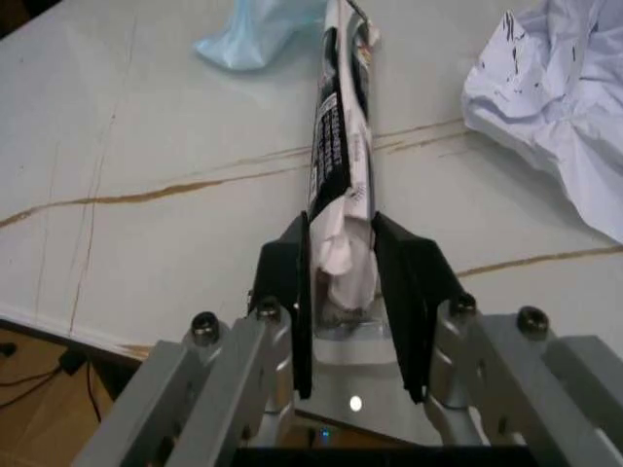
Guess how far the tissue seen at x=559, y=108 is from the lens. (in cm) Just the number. 17.0
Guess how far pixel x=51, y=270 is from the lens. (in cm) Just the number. 14.4
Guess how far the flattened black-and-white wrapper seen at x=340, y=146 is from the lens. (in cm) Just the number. 14.6
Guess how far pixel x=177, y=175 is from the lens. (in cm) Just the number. 17.2
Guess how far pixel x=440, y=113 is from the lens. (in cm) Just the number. 18.2
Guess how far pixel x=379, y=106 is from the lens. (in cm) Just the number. 19.2
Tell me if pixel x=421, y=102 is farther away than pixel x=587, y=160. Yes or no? yes
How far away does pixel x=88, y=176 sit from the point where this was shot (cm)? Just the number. 17.9
